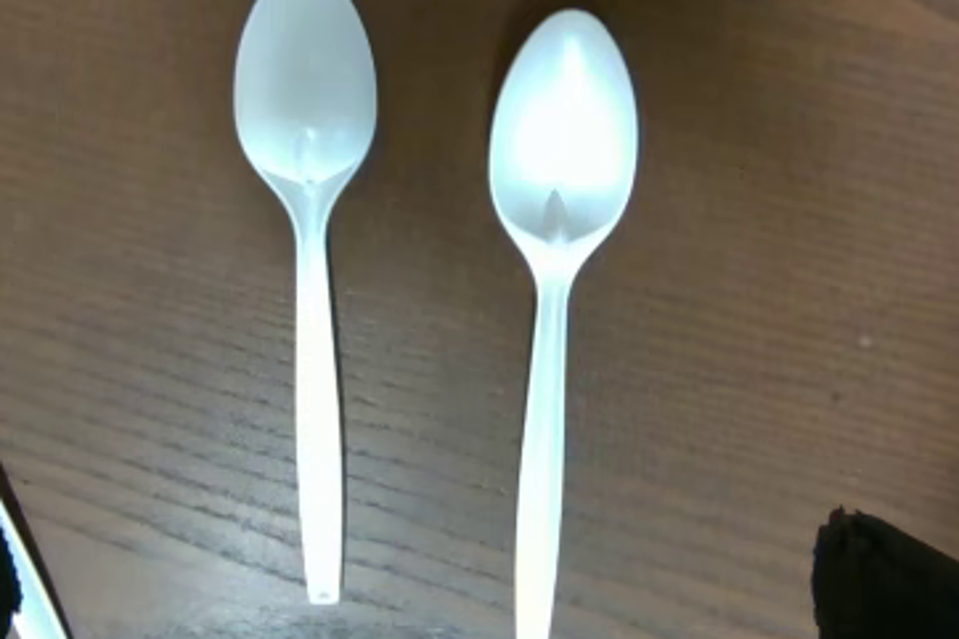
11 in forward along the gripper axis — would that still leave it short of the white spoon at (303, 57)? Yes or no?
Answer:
no
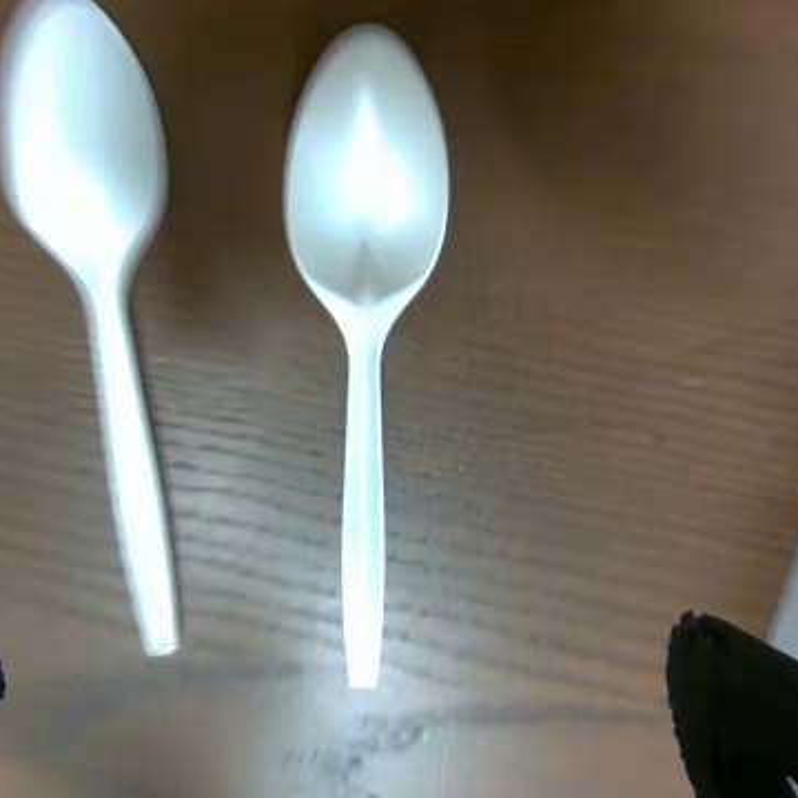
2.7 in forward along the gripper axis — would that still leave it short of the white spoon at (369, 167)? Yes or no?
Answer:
yes
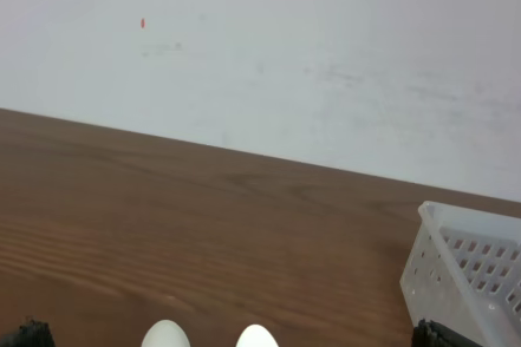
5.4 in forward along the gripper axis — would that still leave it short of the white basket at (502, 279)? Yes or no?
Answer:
yes
